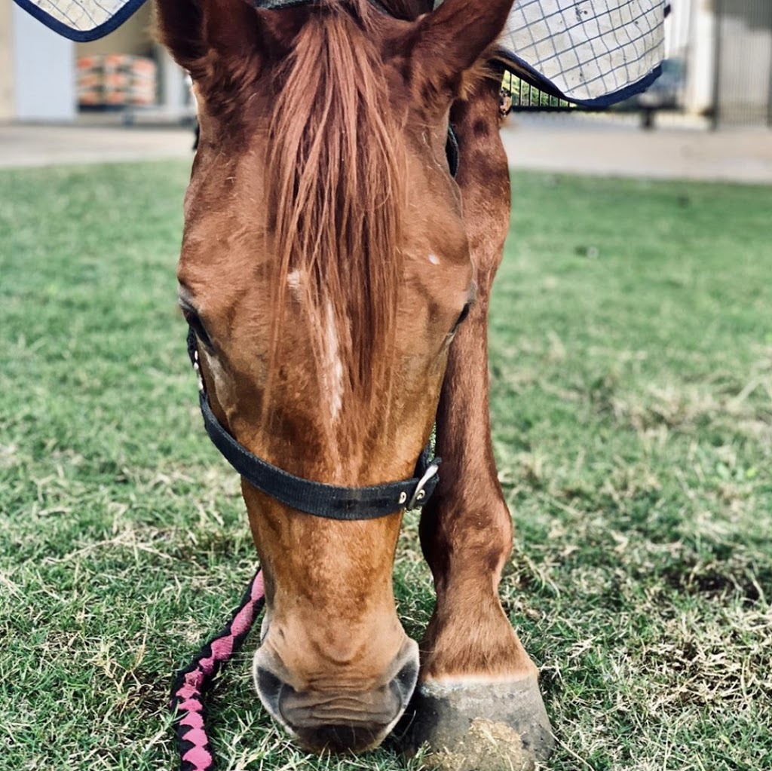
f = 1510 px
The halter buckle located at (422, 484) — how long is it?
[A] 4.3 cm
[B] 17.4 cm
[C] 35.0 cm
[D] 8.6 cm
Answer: A
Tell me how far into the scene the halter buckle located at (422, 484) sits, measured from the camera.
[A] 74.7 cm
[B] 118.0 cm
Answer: B
